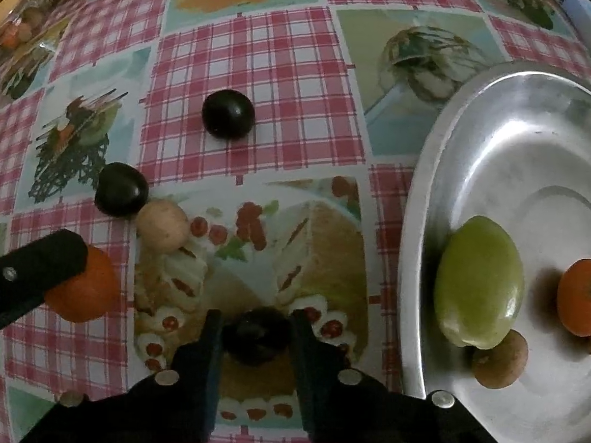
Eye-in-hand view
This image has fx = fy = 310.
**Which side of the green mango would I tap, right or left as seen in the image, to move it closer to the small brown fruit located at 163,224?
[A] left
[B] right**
B

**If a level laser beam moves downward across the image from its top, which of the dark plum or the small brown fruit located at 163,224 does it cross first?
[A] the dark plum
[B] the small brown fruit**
B

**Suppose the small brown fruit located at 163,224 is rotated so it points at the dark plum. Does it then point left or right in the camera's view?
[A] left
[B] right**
B

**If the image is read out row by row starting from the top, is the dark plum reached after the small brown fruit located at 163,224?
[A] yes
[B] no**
A

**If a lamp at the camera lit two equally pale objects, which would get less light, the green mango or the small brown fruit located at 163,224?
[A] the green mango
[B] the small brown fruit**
B

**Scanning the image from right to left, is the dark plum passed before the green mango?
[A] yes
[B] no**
B

